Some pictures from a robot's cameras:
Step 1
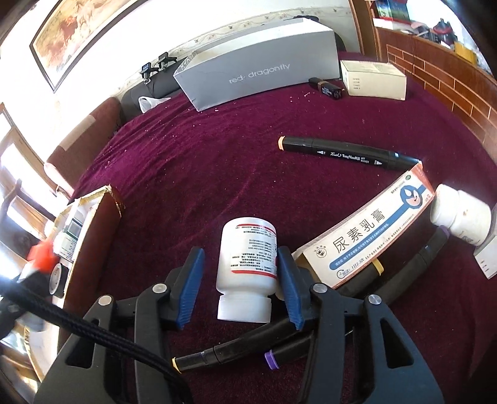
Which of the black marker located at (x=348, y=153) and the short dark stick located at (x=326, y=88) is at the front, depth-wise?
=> The black marker
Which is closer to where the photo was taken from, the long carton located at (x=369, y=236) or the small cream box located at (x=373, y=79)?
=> The long carton
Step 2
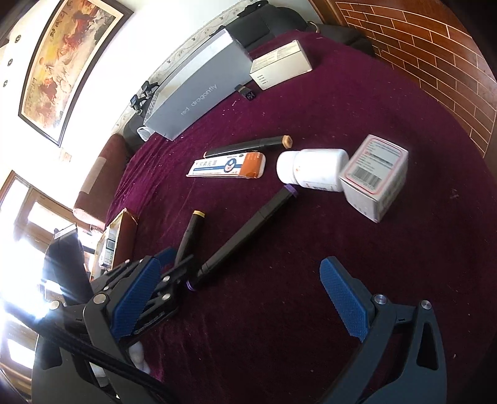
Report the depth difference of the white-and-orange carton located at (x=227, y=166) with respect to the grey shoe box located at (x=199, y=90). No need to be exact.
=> -12 cm
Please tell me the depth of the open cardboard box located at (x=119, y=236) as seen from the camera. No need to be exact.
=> 32 cm
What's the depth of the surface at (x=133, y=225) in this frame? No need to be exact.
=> 36 cm
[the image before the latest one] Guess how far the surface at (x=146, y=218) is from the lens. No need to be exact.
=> 20 cm
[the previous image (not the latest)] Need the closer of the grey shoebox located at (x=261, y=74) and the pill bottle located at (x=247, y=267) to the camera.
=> The pill bottle
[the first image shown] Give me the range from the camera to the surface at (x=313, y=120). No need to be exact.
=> 20 cm
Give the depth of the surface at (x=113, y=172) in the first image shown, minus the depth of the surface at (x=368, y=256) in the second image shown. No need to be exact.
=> 24 cm
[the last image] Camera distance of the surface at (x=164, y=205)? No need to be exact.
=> 32 cm
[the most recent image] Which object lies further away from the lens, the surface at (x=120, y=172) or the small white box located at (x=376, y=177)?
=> The surface at (x=120, y=172)
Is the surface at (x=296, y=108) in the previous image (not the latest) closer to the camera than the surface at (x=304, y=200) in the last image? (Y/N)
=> N
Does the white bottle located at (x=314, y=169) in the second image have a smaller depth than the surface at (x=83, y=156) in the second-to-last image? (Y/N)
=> Y
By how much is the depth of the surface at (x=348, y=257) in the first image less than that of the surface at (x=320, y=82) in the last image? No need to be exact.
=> 12 cm
